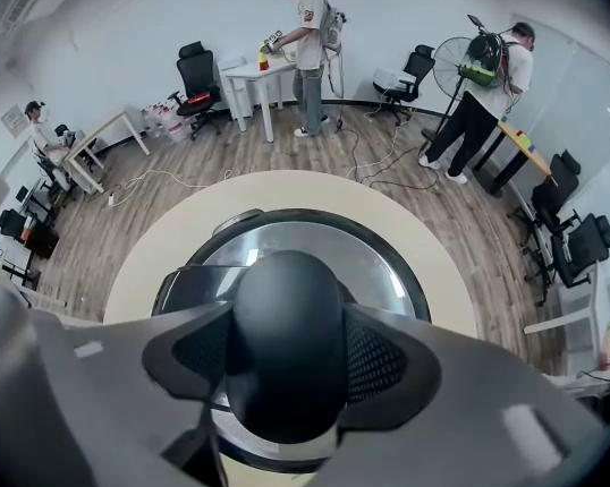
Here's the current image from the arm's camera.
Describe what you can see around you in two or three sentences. A wide, curved view shows a room with a grey wood-look floor, pale walls, and several desks and black office chairs. Three people stand at separate desks around the room, and at least two of them wear gear on their backs. In the foreground are large grey and black robot parts above a round, pale surface.
Can you tell how far the small white desk @ (252,77) is from the camera? 1.1 meters
What's the distance from my viewpoint to the point @ (288,325)? 0.1 meters
Which of these is closer to the viewer: the spot at pixel (169,119) or the spot at pixel (316,87)? the spot at pixel (316,87)
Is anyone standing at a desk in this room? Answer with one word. Yes
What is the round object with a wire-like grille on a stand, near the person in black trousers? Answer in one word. Fan
